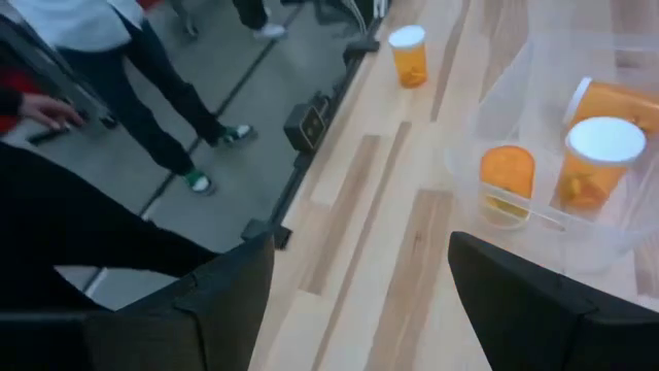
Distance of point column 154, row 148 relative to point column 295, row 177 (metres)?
Roughly 1.41 m in a straight line.
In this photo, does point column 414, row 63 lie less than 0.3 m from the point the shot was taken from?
No.
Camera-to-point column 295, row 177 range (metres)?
0.42 m from the camera.
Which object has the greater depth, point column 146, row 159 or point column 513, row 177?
Point column 146, row 159, by depth.
